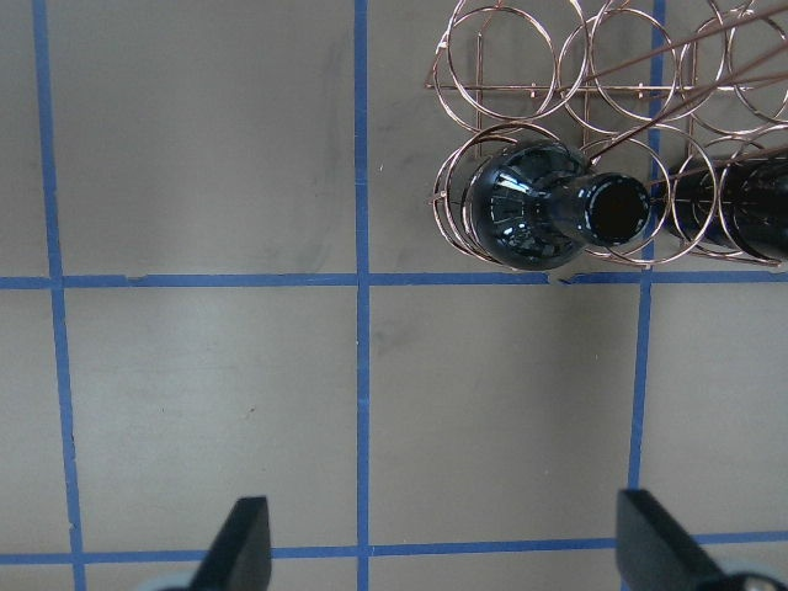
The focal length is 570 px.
Distance from the claw tips to the basket at (517, 62) is estimated at thirty-nine centimetres.
